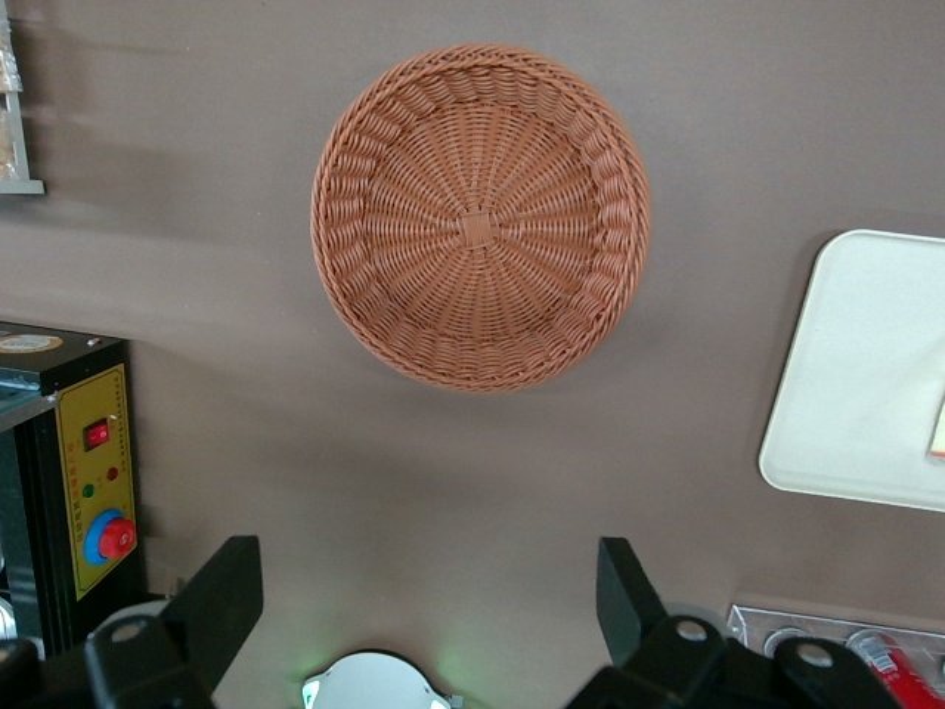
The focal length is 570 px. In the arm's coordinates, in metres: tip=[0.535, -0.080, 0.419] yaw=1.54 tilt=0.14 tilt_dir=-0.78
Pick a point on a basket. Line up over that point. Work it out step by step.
Basket: pixel (480, 214)
Where the gripper would land: (501, 304)
Gap right in the image ~ -0.021 m
Gap up in the image ~ 0.084 m
Image right, in the arm's axes = (cos(yaw), sin(yaw)) = (cos(1.54), sin(1.54)) = (0.031, 1.000)
Image up, in the arm's axes = (-sin(yaw), cos(yaw)) = (-1.000, 0.031)
Move = gap right * image right + gap up * image up = -0.021 * (0.031, 1.000) + 0.084 * (-1.000, 0.031) = (-0.085, -0.018) m
Goal = tip + move = (0.535, -0.080) + (-0.085, -0.018) = (0.450, -0.098) m
Distance to move = sqrt((-0.085)**2 + (-0.018)**2) = 0.087 m
Lined up already (within 0.02 m)? 0.087 >= 0.02, so no
